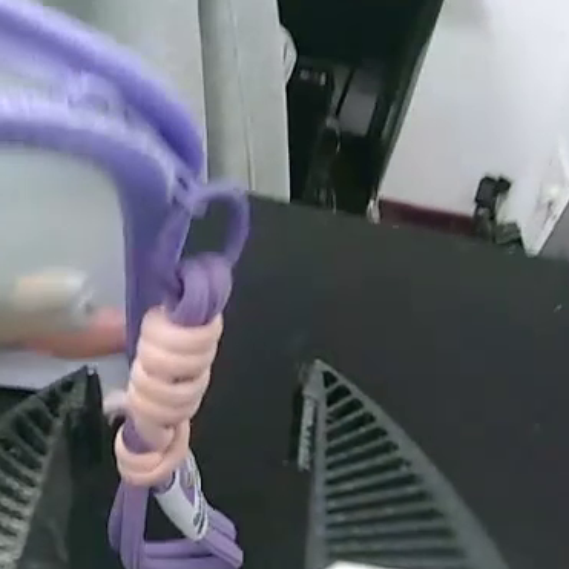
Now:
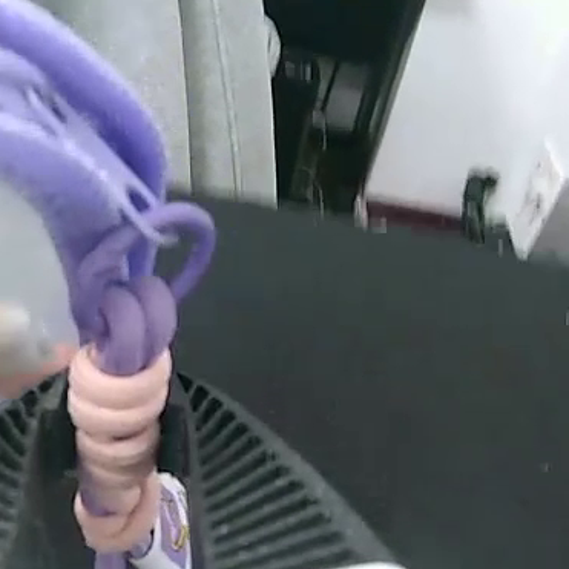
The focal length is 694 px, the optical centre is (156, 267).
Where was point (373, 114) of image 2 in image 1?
[387, 119]
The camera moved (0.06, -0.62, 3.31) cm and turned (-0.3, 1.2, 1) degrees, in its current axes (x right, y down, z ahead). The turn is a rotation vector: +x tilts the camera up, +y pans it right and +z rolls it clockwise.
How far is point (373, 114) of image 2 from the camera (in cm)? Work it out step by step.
Match in image 1: (387, 119)
Lens distortion: small
Without the rotation = (387, 119) rotated by (0.3, -1.2, -1) degrees = (369, 112)
Parallax in x = 369 - 373 = -4 px, too small to triangulate
Estimated depth ~ 136.5 cm
